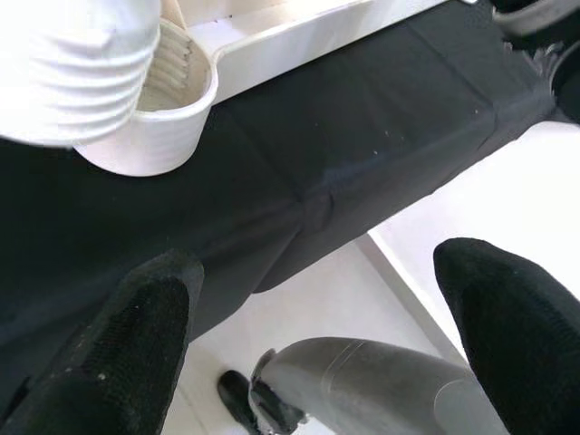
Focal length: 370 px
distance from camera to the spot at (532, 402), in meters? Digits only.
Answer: 0.067
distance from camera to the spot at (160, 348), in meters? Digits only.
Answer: 0.072
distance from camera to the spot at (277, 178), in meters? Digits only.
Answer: 0.307
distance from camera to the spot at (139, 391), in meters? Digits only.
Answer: 0.064
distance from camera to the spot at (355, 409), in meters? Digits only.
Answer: 0.323
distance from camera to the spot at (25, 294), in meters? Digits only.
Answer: 0.222
